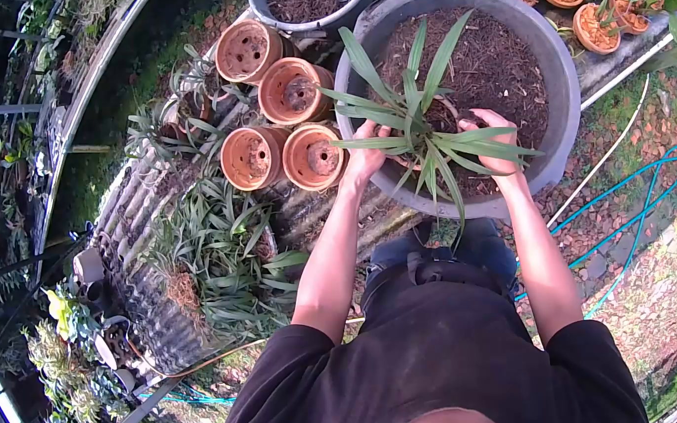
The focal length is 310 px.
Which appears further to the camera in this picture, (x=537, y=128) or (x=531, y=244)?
(x=537, y=128)

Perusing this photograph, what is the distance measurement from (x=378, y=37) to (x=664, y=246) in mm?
1835

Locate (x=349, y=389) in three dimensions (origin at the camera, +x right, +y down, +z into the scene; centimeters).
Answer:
(0.3, 15.9, 23.9)

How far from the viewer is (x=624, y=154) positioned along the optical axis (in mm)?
967

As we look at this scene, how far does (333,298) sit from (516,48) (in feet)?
2.154

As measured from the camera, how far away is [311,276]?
18.75 inches

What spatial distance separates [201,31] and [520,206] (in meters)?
1.920

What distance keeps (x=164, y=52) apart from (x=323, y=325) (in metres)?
1.962

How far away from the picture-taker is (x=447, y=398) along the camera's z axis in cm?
21.1

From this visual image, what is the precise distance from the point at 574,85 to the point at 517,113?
0.152 metres

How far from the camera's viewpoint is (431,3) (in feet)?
1.840

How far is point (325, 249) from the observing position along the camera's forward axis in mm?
486

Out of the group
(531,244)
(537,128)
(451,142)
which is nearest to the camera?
(531,244)

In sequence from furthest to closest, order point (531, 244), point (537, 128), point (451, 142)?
point (537, 128) > point (451, 142) > point (531, 244)

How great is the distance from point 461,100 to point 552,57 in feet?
0.794

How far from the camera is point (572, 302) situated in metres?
0.330

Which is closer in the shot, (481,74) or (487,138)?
(487,138)

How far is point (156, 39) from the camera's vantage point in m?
1.530

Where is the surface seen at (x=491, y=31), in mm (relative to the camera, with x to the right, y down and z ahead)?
(338, -422, 550)

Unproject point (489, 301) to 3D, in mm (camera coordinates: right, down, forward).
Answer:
(201, 127, 368)

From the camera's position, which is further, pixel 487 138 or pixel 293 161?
pixel 293 161

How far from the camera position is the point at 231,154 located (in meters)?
0.729

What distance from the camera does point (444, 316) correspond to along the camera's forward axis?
34.0cm
